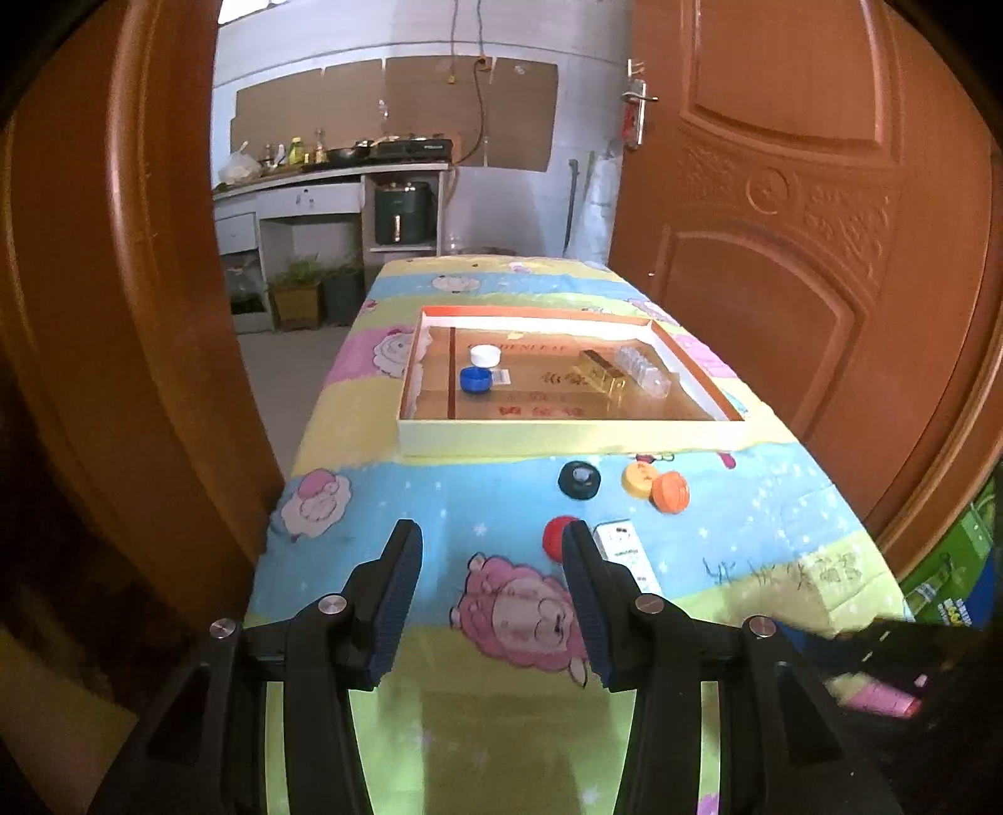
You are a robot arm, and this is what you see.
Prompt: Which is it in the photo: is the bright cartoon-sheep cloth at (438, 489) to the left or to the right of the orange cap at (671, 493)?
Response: Left.

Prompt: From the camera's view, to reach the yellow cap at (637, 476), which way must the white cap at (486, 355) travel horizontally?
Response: Right.

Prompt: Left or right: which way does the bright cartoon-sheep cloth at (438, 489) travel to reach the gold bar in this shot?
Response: Right.

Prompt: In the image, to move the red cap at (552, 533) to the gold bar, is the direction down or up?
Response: Up.

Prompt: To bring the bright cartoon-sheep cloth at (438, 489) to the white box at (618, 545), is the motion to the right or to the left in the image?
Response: Right.

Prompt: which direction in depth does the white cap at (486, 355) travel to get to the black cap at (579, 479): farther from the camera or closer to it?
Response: Closer.

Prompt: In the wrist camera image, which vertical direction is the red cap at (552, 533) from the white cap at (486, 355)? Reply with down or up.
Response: Down.

